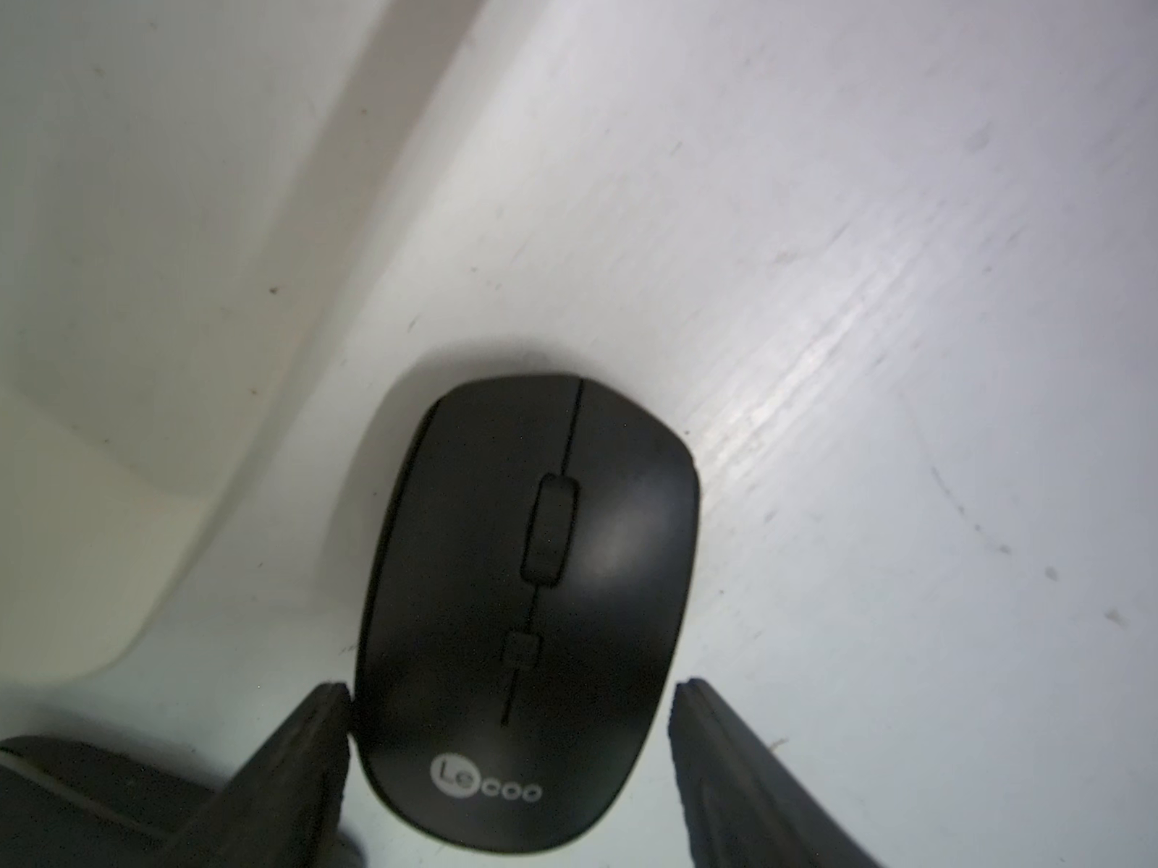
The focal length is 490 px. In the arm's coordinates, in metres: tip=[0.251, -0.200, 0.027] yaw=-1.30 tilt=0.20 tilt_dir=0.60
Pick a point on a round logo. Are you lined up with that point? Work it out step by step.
Round logo: at (453, 769)
Going straight down, the gripper lands at: (517, 703)
Gap right in the picture ≈ -0.012 m
Gap up in the picture ≈ -0.004 m
Picture right, in the arm's axes = (cos(yaw), sin(yaw)) = (cos(-1.30), sin(-1.30)) = (0.267, -0.964)
Picture up, in the arm's axes = (-sin(yaw), cos(yaw)) = (0.964, 0.267)
Move = gap right × picture right + gap up × picture up = -0.012 × (0.267, -0.964) + (-0.004) × (0.964, 0.267) = (-0.007, 0.011) m
Target = tip + move = (0.251, -0.200) + (-0.007, 0.011) = (0.244, -0.189) m
Length of the move = √((-0.007)² + 0.011²) = 0.013 m
Lined up (within 0.02 m)? 0.013 < 0.02, so yes
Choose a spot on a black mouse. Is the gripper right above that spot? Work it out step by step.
Black mouse: at (530, 580)
Going straight down, the gripper lands at: (517, 703)
Gap right in the picture ≈ 0.002 m
Gap up in the picture ≈ 0.027 m
Picture right, in the arm's axes = (cos(yaw), sin(yaw)) = (cos(-1.30), sin(-1.30)) = (0.267, -0.964)
Picture up, in the arm's axes = (-sin(yaw), cos(yaw)) = (0.964, 0.267)
Move = gap right × picture right + gap up × picture up = 0.002 × (0.267, -0.964) + 0.027 × (0.964, 0.267) = (0.027, 0.005) m
Target = tip + move = (0.251, -0.200) + (0.027, 0.005) = (0.278, -0.195) m
Length of the move = √(0.027² + 0.005²) = 0.027 m
Lined up (within 0.02 m)? 0.027 ≥ 0.02, so no
